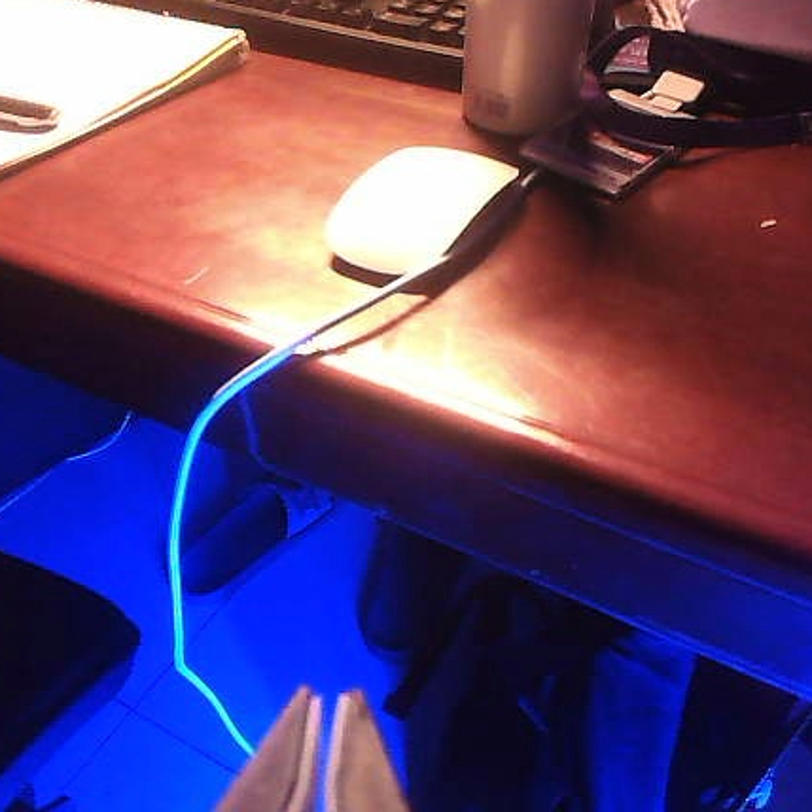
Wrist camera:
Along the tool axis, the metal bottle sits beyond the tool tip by 39.0 centimetres.
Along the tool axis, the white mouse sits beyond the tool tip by 29.7 centimetres.
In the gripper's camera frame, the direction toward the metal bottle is up.
